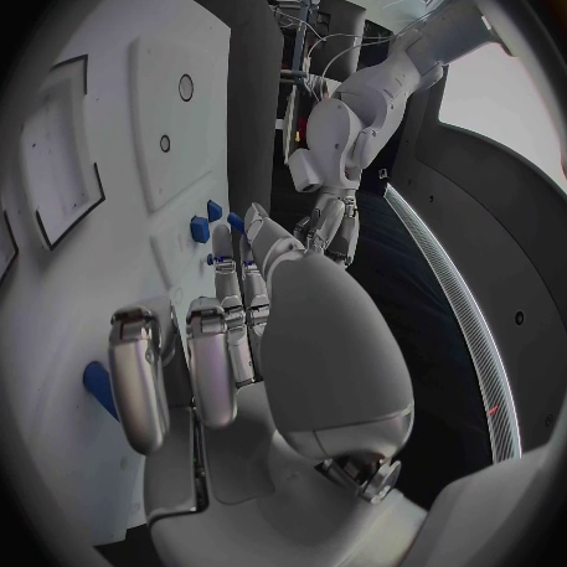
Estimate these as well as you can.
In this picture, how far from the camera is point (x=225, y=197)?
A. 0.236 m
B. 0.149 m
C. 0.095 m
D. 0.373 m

A

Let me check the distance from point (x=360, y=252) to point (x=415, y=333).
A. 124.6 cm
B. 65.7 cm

B

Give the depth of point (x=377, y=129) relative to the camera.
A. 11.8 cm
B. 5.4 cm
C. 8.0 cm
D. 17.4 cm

D

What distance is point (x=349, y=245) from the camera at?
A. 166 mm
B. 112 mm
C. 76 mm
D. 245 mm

D

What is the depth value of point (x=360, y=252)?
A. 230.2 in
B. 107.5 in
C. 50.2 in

C

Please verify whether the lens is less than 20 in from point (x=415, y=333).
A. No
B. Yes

A

